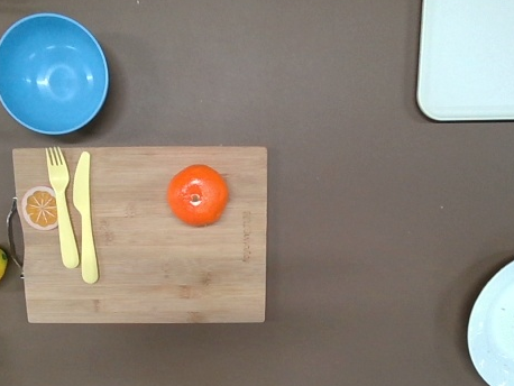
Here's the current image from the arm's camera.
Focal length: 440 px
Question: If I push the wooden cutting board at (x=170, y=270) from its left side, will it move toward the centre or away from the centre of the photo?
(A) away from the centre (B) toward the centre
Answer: (B) toward the centre

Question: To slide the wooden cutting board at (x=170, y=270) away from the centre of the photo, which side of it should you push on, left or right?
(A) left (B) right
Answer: (B) right

